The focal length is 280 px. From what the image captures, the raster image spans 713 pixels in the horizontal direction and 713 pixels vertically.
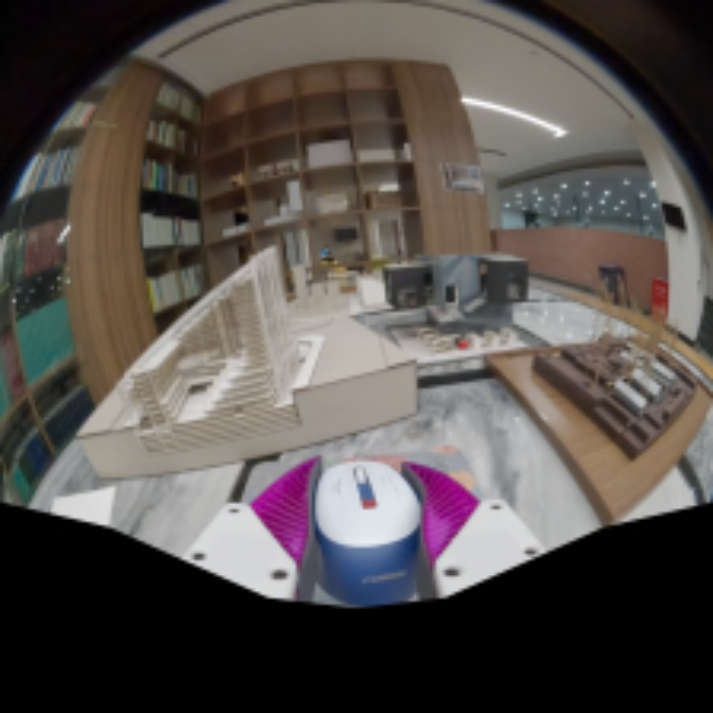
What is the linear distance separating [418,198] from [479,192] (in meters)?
0.648

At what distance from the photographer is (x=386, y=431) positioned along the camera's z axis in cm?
37.1

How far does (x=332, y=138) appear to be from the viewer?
2290 mm

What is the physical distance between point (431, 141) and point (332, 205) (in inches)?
47.83

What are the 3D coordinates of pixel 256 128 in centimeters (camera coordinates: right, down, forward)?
(-105.4, -237.3, 200.3)

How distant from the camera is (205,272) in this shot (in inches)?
95.70

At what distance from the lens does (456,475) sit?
0.897 feet

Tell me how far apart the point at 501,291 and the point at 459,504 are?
524 millimetres

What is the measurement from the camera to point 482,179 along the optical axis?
2161mm

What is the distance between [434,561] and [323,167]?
9.398ft

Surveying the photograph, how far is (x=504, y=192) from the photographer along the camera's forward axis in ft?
20.343

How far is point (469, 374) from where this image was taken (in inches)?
19.35

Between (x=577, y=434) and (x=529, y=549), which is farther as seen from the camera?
(x=577, y=434)

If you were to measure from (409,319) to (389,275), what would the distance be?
296 millimetres

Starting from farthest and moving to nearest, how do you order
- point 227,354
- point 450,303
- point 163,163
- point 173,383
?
point 163,163
point 450,303
point 227,354
point 173,383

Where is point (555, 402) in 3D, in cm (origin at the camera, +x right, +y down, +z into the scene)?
(30.3, 7.2, 34.1)

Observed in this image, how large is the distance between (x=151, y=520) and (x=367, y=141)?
11.321 ft

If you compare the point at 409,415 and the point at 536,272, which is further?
the point at 536,272

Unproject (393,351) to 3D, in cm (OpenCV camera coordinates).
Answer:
(5.2, -0.6, 40.1)

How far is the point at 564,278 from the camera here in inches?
166.45

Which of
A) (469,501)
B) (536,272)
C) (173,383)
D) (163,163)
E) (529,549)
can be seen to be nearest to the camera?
(529,549)

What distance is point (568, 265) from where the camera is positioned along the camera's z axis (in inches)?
158.77

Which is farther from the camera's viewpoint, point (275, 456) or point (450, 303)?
point (450, 303)
